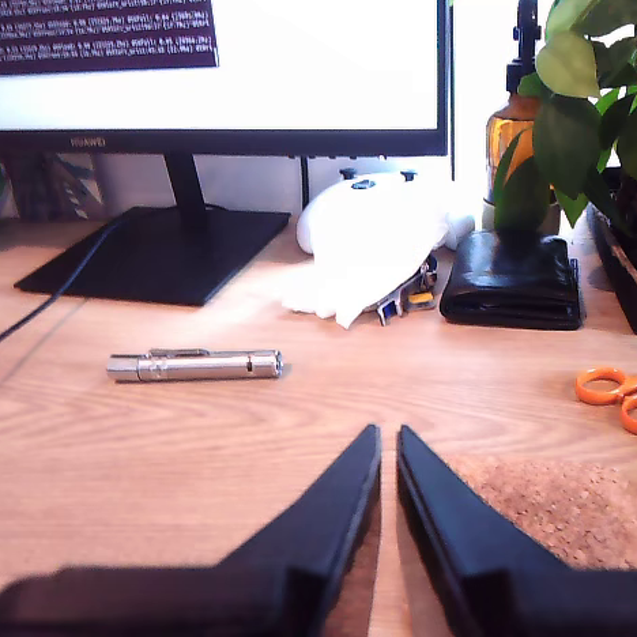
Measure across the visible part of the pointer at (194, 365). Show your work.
Physical size ≈ 11.3 cm
Opposite edges: (108, 365), (283, 365)
Apparent size = 283 − 108 = 175 px
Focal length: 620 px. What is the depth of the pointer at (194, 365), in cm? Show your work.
Depth = focal length × physical size / apparent size = 620 × 11.3 / 175 = 40.0 cm
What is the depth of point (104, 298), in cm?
50.8
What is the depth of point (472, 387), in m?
0.370
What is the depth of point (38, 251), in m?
0.604
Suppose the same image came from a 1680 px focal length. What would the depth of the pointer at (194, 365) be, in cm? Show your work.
Depth = focal length × physical size / apparent size = 1680 × 11.3 / 175 = 108.5 cm
